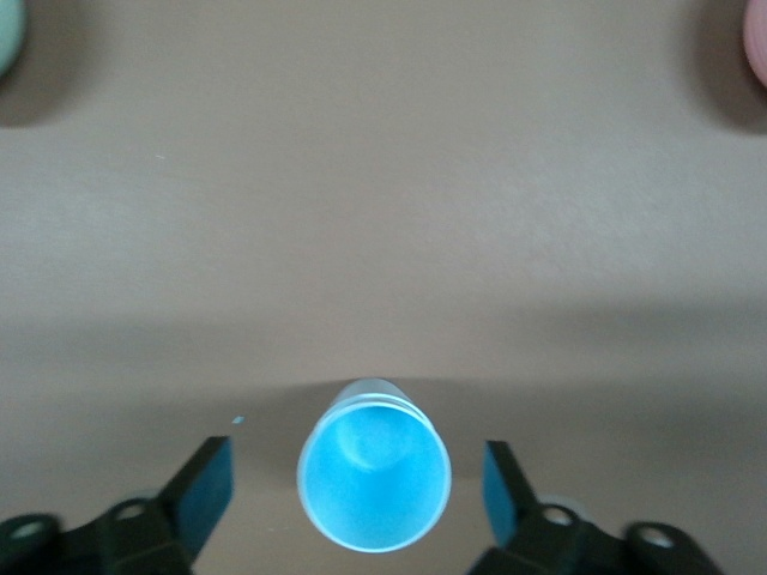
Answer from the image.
### How far is the blue cup at <374, 464> from where the fingertips are?
Approximately 7.3 inches

